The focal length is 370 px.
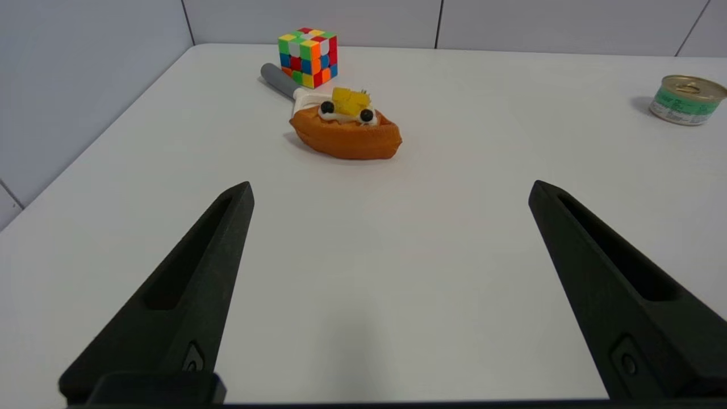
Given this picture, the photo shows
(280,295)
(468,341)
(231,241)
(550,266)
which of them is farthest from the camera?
(550,266)

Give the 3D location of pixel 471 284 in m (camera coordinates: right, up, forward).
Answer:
(0.074, -0.054, 0.265)

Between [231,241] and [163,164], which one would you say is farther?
[163,164]

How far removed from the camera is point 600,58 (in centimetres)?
59.3

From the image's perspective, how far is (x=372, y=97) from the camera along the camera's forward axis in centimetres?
47.5

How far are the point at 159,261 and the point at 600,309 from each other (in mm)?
284

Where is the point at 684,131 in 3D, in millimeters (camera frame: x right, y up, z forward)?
(373, 92, 430)

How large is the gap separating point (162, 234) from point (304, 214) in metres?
0.11

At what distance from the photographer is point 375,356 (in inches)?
8.81

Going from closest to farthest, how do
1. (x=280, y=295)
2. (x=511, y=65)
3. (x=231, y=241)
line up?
(x=231, y=241) < (x=280, y=295) < (x=511, y=65)

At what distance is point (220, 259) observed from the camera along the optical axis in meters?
0.09

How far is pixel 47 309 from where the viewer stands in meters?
0.24

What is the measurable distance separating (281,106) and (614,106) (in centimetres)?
42.8

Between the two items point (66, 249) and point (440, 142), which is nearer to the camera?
point (66, 249)

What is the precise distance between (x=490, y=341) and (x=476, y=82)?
0.40 metres

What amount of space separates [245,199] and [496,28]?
0.60 metres

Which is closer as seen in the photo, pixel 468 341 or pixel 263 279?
pixel 468 341

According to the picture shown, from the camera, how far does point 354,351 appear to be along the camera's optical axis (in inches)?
8.89

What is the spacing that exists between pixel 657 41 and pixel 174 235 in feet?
2.49

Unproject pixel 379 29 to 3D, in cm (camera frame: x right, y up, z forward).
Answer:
(1.6, 29.0, 59.0)

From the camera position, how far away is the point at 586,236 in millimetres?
92

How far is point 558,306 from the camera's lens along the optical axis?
0.25 m

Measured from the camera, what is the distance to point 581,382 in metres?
0.21
